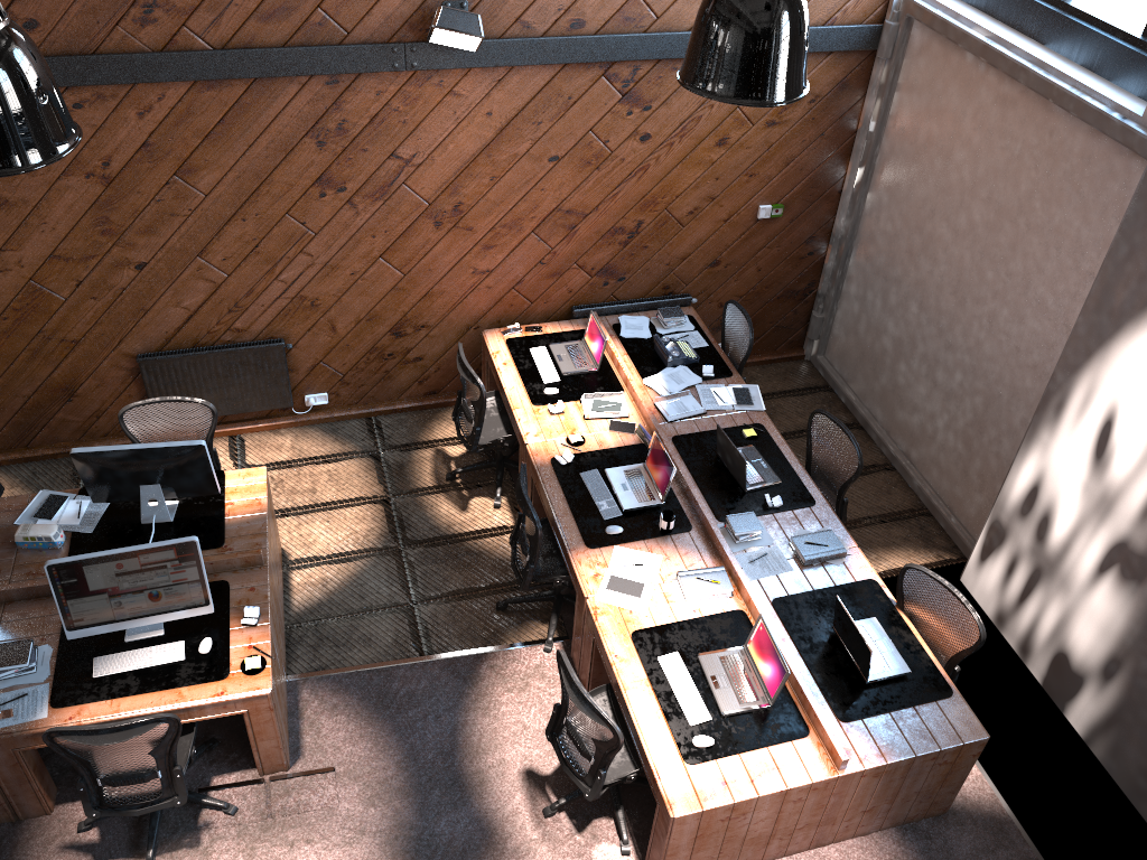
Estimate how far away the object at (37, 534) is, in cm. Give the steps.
Endpoints: (14, 536), (65, 536)
True span ≈ 28.9 cm
Span in pixels = 65 − 14 = 51 px
Focal length ≈ 990 px
Depth = focal length × true span ÷ span in pixels = 990 × 28.9 ÷ 51 = 561.0 cm
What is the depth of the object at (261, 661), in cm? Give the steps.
Endpoints: (257, 646), (247, 675)
True span ≈ 15.9 cm
Span in pixels = √((257 − 247)² + (675 − 646)²) = 31 px
Depth = focal length × true span ÷ span in pixels = 990 × 15.9 ÷ 31 = 507.8 cm
